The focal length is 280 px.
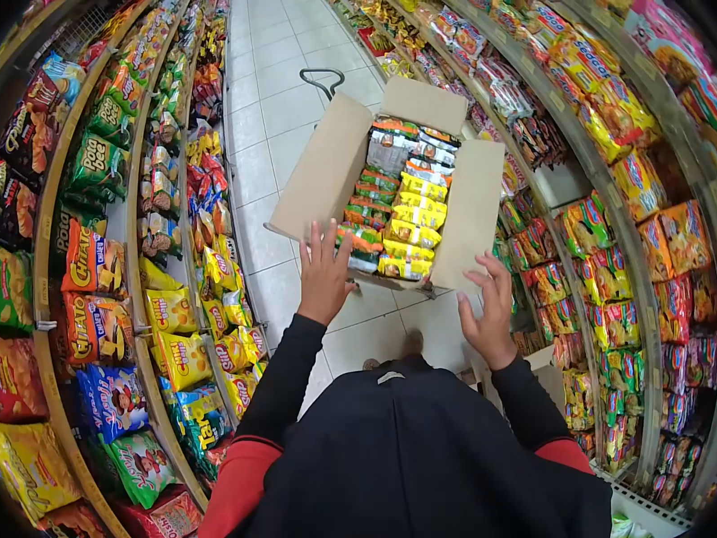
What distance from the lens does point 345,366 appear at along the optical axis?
4.259 feet

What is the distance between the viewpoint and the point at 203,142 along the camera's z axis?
1.327 metres

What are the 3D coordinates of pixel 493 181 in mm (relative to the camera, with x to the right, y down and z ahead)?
(262, -169, 470)

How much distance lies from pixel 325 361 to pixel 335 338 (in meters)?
0.131

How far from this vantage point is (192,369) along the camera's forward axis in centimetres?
67.2

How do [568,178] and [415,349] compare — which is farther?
[415,349]

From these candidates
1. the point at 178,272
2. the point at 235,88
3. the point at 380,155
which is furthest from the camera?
the point at 235,88

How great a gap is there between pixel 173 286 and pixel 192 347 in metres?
0.261

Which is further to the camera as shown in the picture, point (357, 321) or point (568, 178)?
point (357, 321)

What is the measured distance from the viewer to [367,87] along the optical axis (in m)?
1.740

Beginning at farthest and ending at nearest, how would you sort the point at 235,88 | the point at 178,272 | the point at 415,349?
the point at 235,88, the point at 415,349, the point at 178,272

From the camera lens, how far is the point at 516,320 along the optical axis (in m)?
1.062

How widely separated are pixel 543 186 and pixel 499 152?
0.983ft

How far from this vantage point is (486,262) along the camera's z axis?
1.080 feet

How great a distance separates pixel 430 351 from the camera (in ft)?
3.869

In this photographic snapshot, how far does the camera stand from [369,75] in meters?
1.692

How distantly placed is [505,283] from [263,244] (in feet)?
4.523

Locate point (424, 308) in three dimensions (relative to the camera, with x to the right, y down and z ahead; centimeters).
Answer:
(31.8, 19.0, 130.0)

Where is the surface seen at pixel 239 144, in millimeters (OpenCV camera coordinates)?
(-810, -840, 1608)

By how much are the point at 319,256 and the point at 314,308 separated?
0.274ft

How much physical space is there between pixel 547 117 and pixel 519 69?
0.214 metres

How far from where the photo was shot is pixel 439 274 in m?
0.487
